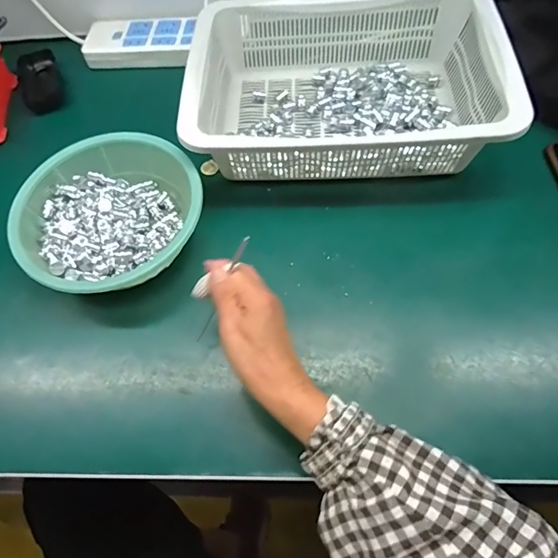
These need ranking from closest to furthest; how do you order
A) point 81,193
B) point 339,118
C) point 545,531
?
point 545,531 → point 81,193 → point 339,118

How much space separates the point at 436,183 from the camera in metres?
0.478

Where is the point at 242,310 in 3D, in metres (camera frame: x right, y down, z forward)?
(-0.028, 0.024, 0.322)

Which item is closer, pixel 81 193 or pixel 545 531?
pixel 545 531

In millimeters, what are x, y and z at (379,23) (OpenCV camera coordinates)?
(126, -322, 546)

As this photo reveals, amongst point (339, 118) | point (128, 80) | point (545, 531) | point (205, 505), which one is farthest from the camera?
point (205, 505)

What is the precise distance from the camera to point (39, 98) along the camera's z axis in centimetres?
56.3

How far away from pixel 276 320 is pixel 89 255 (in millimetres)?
225

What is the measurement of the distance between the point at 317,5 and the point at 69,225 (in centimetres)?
40.6

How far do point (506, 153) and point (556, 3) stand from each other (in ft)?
0.689

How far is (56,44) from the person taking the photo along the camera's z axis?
2.047ft

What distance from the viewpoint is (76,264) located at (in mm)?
412

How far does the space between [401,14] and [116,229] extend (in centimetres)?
44.1

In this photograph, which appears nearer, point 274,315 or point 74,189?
point 274,315

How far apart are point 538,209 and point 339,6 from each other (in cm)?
34.2

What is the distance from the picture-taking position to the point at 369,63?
1.839ft

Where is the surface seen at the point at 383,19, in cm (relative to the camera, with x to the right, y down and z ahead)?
(13.0, -32.6, 54.5)

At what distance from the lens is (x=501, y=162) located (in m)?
0.482

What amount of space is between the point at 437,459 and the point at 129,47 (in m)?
0.623

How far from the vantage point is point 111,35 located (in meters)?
0.601

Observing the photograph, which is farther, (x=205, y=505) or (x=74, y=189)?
(x=205, y=505)

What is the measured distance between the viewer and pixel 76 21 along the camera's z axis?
634 mm

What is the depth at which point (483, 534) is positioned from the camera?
10.16 inches
